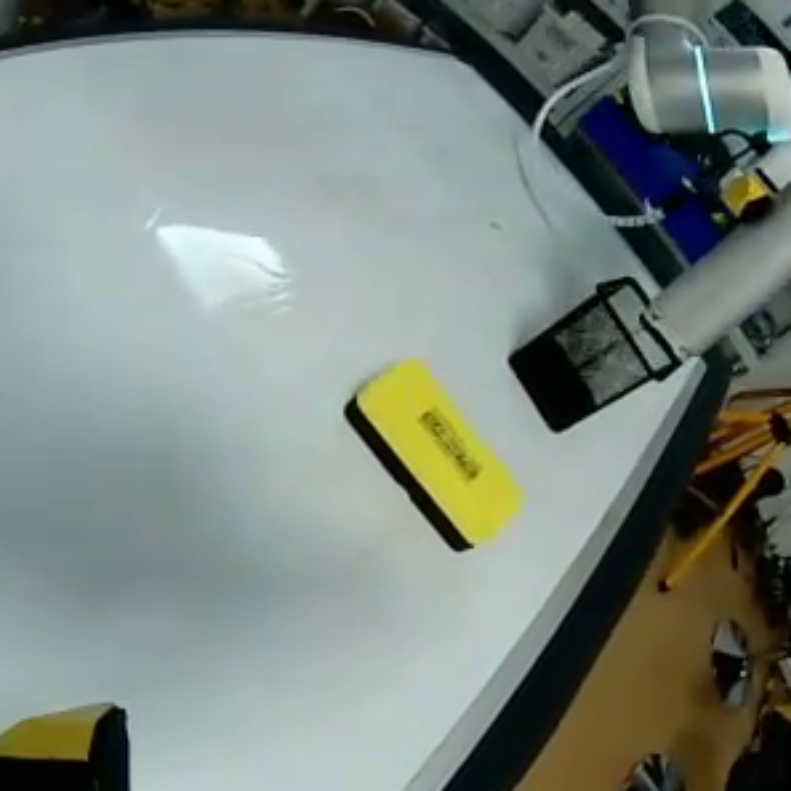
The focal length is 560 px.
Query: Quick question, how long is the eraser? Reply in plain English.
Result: The maximum extent of the eraser is roughly 110 millimetres.
